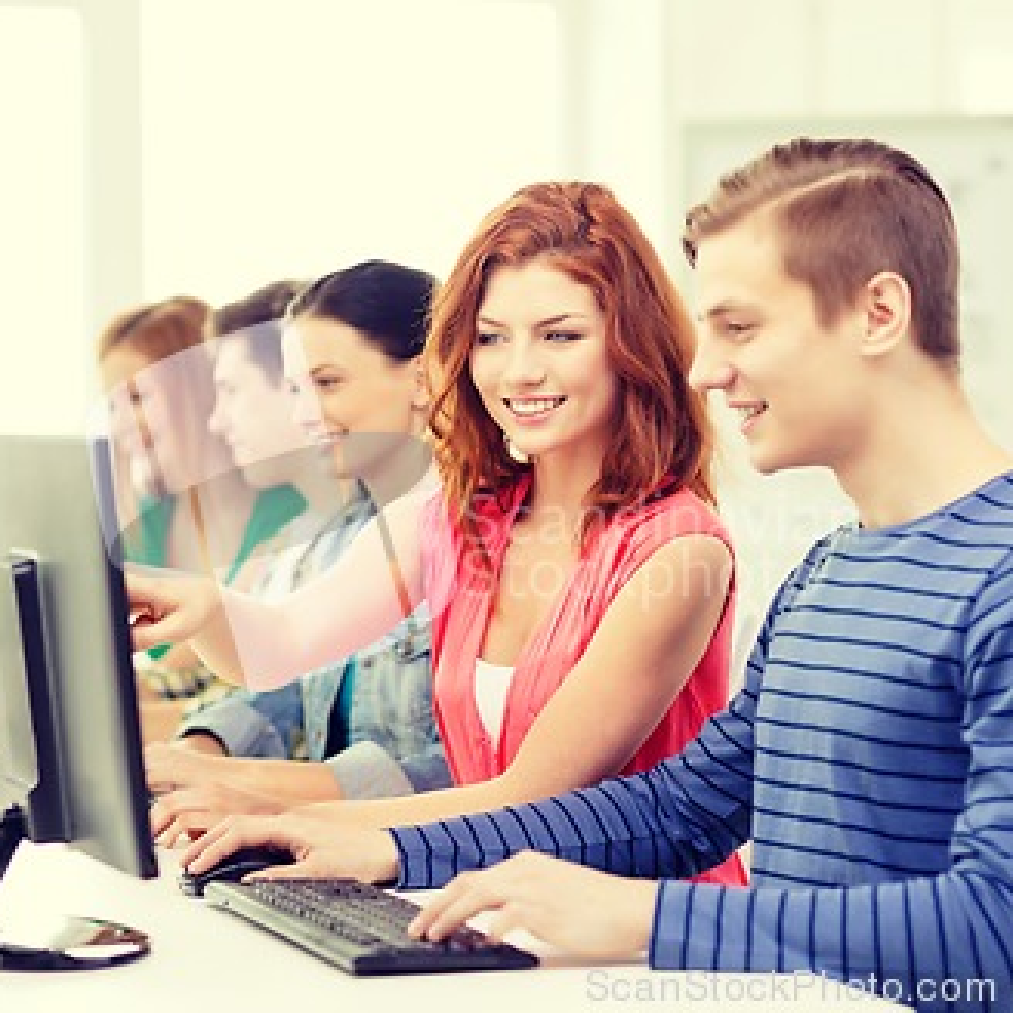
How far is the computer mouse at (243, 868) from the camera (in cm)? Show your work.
Opposite edges: (181, 889), (289, 852)
Physical span: about 10.3 cm
Span in the image = sqrt((289 - 181)^2 + (889 - 852)^2) = 114 px
Focal length: about 2330 px
Depth = focal length * physical span / span in the image = 2330 * 10.3 / 114 = 210.5 cm
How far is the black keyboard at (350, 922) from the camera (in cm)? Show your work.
Opposite edges: (204, 891), (538, 964)
Physical span: about 27.2 cm
Span in the image = sqrt((538 - 204)^2 + (964 - 891)^2) = 342 px
Depth = focal length * physical span / span in the image = 2330 * 27.2 / 342 = 185.3 cm
